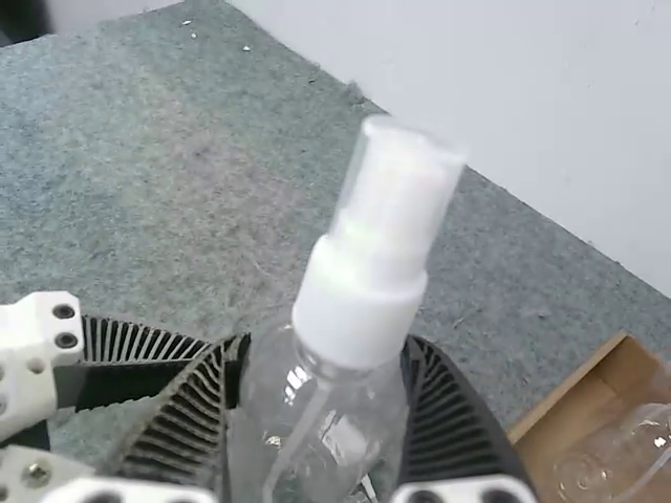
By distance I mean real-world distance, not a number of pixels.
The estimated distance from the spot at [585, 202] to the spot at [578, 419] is 181 mm.
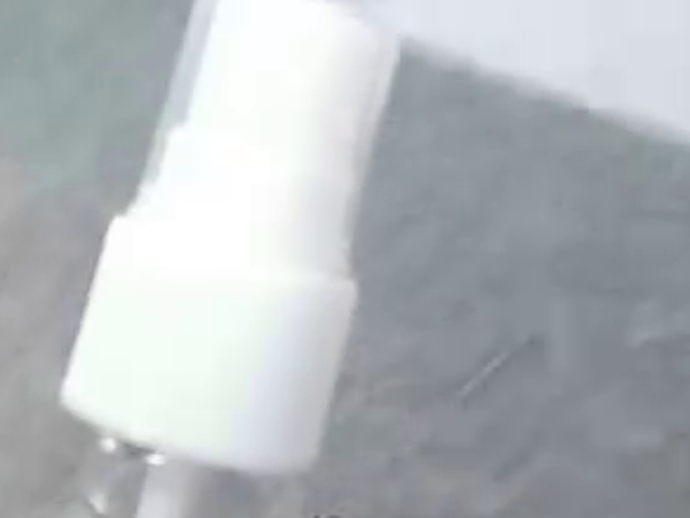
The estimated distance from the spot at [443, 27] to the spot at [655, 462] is 296 mm.
